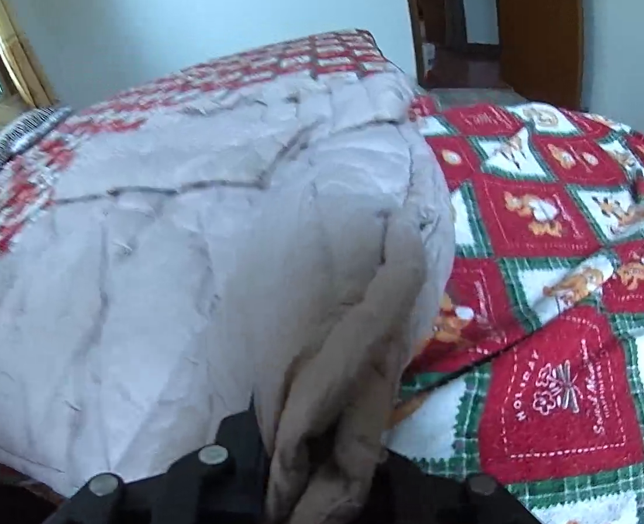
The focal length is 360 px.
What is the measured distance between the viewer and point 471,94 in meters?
2.158

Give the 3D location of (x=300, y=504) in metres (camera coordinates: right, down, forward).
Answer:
(-0.004, 0.054, 0.067)

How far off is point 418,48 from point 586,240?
2473 mm

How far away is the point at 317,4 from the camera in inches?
75.93

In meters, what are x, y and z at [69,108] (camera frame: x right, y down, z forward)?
(-1.385, -0.912, 1.525)

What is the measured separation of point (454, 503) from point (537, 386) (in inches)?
4.58

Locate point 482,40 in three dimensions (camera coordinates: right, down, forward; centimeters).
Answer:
(188.6, -256.8, 327.1)

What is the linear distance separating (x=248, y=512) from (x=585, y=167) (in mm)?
397

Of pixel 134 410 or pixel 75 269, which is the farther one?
pixel 75 269

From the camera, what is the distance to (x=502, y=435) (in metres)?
0.137

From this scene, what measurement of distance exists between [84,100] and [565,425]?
3048 millimetres

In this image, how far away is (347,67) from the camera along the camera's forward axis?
72.7 centimetres

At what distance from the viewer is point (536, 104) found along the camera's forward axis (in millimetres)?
387

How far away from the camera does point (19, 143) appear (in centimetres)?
119.3

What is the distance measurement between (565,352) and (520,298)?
0.046 m

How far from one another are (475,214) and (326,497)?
239mm

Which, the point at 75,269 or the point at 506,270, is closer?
the point at 506,270

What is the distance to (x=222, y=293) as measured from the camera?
0.221 m

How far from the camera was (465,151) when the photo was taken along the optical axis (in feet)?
1.053

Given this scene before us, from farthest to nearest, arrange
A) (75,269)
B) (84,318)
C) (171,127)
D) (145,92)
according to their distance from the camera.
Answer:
(145,92), (171,127), (75,269), (84,318)

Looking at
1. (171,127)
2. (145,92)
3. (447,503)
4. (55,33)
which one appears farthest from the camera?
(55,33)

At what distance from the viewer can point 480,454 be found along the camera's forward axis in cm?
13.3

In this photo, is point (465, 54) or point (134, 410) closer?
point (134, 410)
